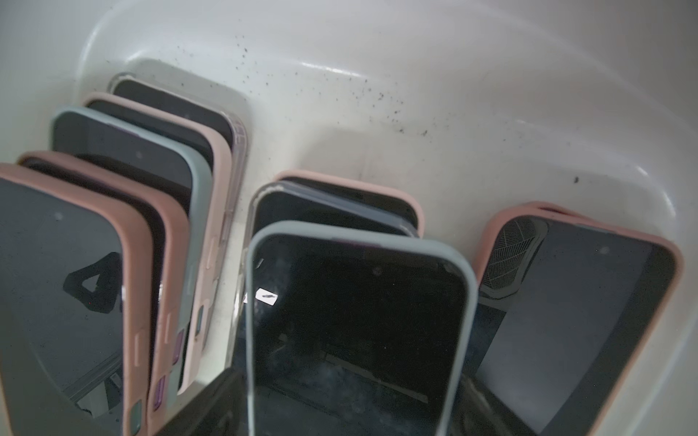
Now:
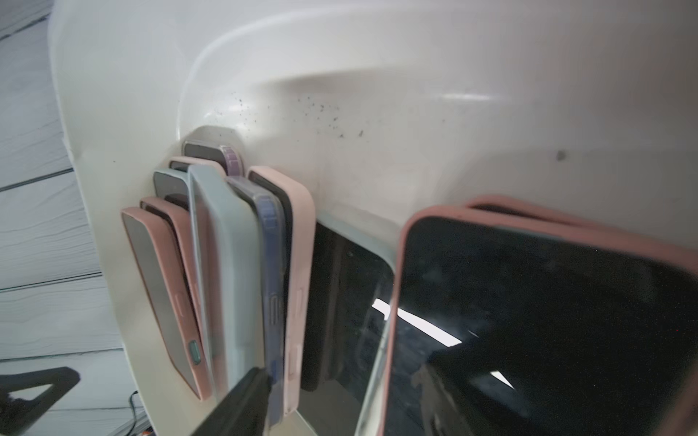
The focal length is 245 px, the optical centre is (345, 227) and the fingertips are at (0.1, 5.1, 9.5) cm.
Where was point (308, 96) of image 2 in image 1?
[366, 79]
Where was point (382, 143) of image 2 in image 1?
[447, 146]
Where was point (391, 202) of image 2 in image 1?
[446, 200]
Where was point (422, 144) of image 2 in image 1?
[487, 155]
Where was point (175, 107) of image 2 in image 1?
[93, 23]
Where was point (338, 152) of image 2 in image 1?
[394, 146]
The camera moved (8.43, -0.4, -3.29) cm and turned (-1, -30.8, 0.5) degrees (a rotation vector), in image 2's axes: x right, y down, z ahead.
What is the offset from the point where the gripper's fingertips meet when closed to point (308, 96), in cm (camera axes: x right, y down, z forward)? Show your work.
Match in image 1: (366, 79)
Lens distortion: small
With the camera's turn undone = (366, 79) rotated by (1, 30.8, -0.5) degrees = (521, 38)
Disparity in x = 521 − 308 = 213 px
Pixels from centre = 521 − 345 = 176 px
Depth = (focal length × move right − pixels from centre × move ahead) / disparity = (245 × 8.43 − 176 × (-3.29)) / 213 = (2065.35 − (-579.04)) / 213 = 2644.39 / 213 = 12.4 cm
Right of the camera ≈ -1.9 cm
Down from the camera ≈ -6.2 cm
From the fingertips = (right, down, depth) − fingertips = (-1.9, -6.2, 12.4) − (0.1, 5.1, 9.5) = (-2.0, -11.3, 2.9) cm
Between the fingers? no
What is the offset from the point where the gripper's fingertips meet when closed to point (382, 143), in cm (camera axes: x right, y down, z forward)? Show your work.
Match in image 1: (447, 146)
Lens distortion: small
With the camera's turn undone = (447, 146) rotated by (1, 30.8, -0.5) degrees = (676, 93)
Disparity in x = 676 − 382 = 294 px
Pixels from centre = 676 − 345 = 331 px
Depth = (focal length × move right − pixels from centre × move ahead) / disparity = (245 × 8.43 − 331 × (-3.29)) / 294 = (2065.35 − (-1088.99)) / 294 = 3154.34 / 294 = 10.7 cm
Right of the camera ≈ 1.6 cm
Down from the camera ≈ -3.4 cm
From the fingertips = (right, down, depth) − fingertips = (1.6, -3.4, 10.7) − (0.1, 5.1, 9.5) = (1.5, -8.5, 1.2) cm
Between the fingers? no
